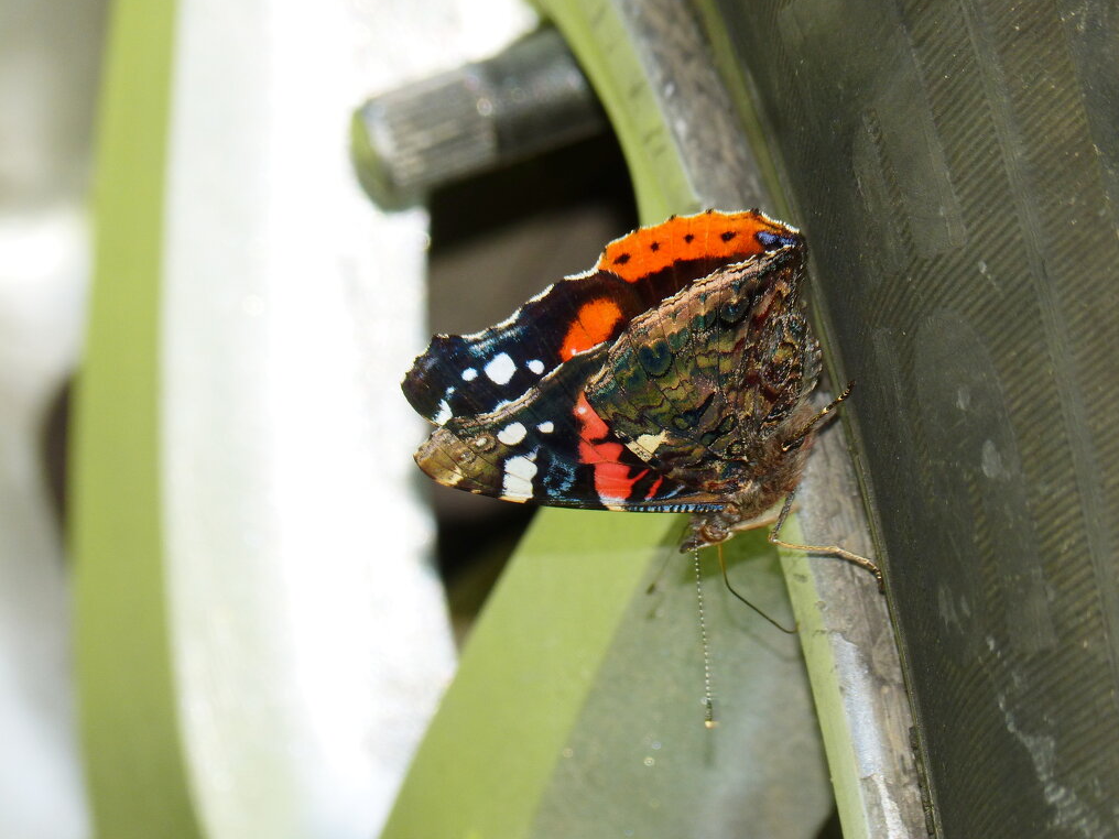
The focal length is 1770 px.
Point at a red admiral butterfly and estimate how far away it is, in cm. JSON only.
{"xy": [641, 385], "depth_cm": 14.9}
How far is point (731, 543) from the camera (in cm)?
14.9
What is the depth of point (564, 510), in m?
0.15
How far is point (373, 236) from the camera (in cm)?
16.6
